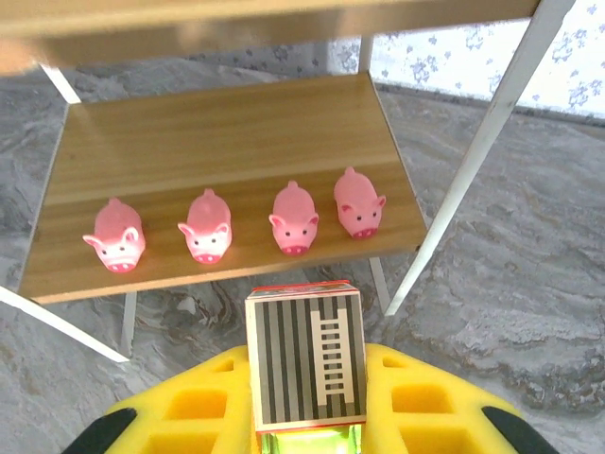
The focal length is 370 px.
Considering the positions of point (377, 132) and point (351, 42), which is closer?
point (377, 132)

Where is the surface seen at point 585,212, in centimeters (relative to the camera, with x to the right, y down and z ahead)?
(36.1, -1.9, 46.8)

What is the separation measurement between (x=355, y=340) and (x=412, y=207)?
21.9 centimetres

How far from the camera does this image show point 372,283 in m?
0.423

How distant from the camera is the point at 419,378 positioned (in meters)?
0.072

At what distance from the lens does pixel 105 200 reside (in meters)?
0.289

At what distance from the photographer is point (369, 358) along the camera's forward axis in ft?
0.271

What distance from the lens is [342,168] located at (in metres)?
0.302

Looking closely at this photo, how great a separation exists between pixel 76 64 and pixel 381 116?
0.264 meters

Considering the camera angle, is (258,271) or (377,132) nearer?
(258,271)

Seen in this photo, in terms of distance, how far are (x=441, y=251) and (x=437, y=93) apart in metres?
0.291

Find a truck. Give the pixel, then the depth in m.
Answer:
(305,359), 0.077 m

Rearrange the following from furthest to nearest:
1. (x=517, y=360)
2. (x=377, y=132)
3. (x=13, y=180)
(x=13, y=180)
(x=517, y=360)
(x=377, y=132)

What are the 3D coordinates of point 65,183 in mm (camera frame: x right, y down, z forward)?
(-195, -36, 299)

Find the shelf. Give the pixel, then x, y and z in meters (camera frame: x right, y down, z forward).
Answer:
(227, 142), at (-0.066, -0.074, 0.320)

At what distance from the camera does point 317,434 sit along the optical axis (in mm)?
78

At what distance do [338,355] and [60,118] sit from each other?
2.152ft

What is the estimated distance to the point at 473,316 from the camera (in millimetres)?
401

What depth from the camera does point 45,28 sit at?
0.111 metres
